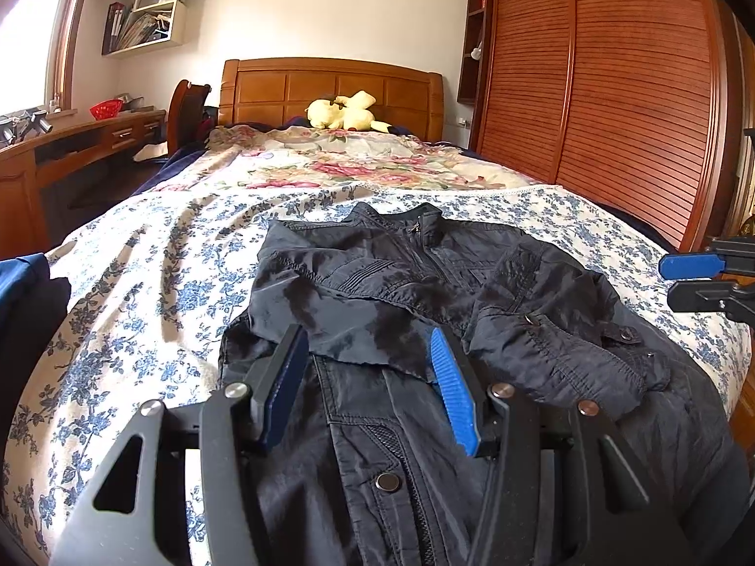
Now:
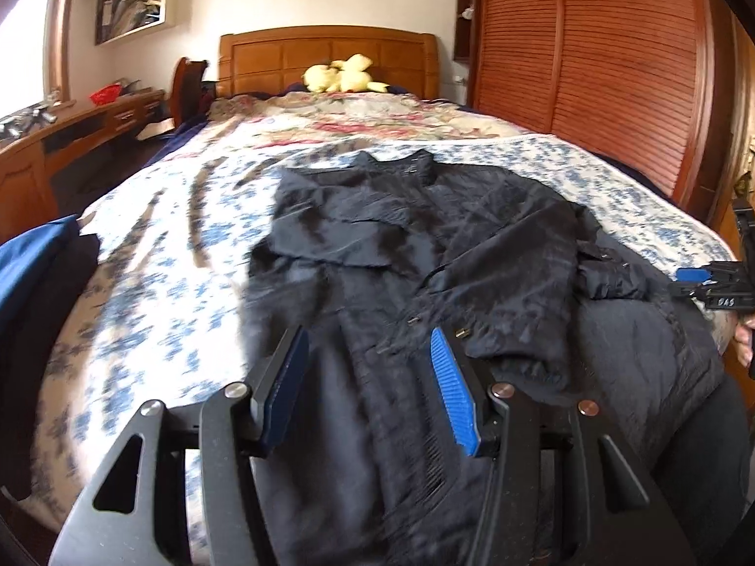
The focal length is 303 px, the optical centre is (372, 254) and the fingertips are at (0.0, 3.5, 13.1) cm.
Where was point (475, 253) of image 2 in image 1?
[487, 338]
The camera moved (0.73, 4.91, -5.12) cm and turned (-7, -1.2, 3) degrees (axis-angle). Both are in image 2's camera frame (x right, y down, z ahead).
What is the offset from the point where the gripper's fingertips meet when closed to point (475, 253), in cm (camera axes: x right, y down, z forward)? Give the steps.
Same point in image 1: (487, 338)
Lens distortion: too large to triangulate
Depth ≈ 28.5 cm
Right of the camera ≈ 10.1 cm
Down from the camera ≈ 0.0 cm
From the fingertips = (right, down, depth) − fingertips = (10.1, 0.0, 28.5) − (0.0, 3.5, 13.1) = (10.1, -3.5, 15.4) cm
Would closing now pinch that exact spot? no
